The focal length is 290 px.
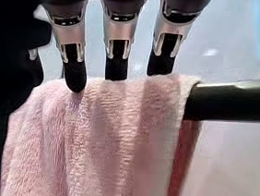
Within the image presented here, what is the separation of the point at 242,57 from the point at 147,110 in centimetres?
15.5

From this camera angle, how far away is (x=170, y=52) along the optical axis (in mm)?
160

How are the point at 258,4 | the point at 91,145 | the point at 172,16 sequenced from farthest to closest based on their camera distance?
1. the point at 258,4
2. the point at 91,145
3. the point at 172,16

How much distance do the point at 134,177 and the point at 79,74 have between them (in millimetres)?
63

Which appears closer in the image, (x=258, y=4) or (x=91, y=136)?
(x=91, y=136)

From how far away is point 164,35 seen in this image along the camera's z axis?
0.482 feet

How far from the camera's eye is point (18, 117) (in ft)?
0.603

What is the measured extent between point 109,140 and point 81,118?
0.024m

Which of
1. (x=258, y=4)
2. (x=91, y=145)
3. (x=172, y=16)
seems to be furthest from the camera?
(x=258, y=4)

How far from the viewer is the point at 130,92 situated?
15.2 cm

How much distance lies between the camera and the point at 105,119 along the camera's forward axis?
0.154 m

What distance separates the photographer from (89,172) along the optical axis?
0.149m

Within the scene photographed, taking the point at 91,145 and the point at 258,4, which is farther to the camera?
the point at 258,4

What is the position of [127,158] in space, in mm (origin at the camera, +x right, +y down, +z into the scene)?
(-1, 29, 141)

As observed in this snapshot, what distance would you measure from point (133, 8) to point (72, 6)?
2.5 cm

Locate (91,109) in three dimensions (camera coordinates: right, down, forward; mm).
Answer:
(-21, 6, 161)

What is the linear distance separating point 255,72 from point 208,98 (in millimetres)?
143

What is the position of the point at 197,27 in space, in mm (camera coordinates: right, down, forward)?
(64, -66, 318)

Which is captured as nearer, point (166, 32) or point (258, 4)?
point (166, 32)

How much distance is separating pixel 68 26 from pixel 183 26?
5.0 centimetres

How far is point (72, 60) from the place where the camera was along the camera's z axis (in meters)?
0.146

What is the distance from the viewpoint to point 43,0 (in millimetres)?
65

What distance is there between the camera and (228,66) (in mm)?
276
